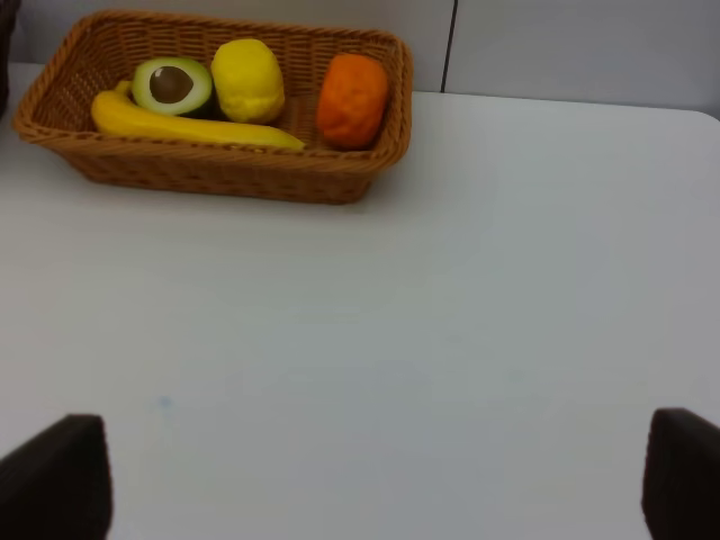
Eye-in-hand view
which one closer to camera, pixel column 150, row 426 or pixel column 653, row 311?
pixel column 150, row 426
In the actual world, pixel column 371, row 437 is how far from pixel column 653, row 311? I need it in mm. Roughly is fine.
232
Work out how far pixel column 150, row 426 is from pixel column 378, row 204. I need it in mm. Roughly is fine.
256
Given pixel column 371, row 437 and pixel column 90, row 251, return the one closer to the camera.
pixel column 371, row 437
